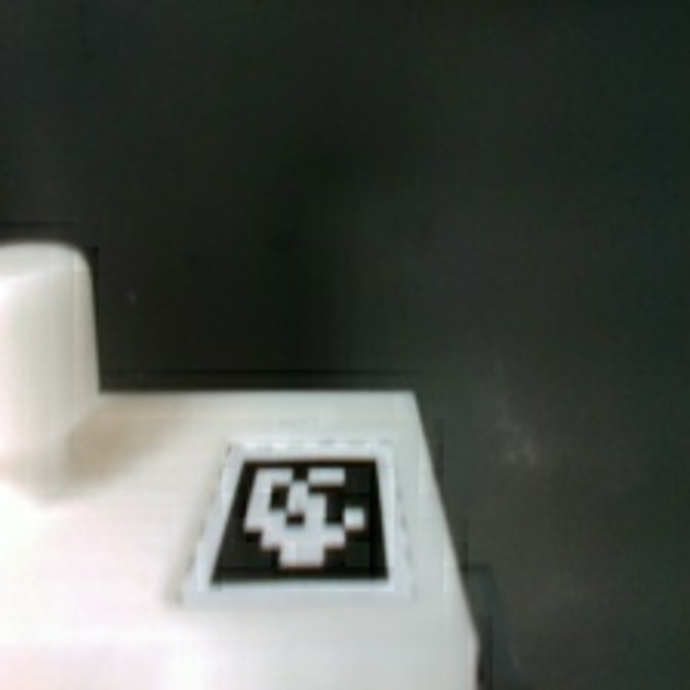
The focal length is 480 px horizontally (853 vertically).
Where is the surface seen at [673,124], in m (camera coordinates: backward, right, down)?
(-0.118, 0.079, -0.029)

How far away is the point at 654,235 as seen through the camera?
124 millimetres

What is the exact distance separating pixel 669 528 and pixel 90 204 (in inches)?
6.54

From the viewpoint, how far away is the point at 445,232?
12.3cm

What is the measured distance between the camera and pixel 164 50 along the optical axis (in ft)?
0.374

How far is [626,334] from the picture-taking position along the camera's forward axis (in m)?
0.129

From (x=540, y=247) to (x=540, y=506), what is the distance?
0.043 metres

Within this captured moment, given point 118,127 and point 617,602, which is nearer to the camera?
point 118,127

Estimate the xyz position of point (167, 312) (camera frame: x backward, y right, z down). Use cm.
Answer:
(-12.7, -4.7, -0.4)

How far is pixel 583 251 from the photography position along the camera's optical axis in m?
0.125

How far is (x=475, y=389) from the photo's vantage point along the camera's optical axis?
0.132 meters

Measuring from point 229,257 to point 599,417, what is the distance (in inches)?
4.04

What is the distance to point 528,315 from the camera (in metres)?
0.128

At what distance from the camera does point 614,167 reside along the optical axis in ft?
0.395

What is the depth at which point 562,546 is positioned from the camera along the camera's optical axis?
0.467ft

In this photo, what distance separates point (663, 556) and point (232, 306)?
0.131 meters

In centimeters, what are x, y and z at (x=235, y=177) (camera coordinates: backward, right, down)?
(-12.0, -2.8, -2.3)

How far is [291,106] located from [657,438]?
112 millimetres

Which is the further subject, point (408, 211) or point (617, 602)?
point (617, 602)

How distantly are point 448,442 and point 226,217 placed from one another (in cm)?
6.8

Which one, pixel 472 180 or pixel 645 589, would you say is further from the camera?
pixel 645 589
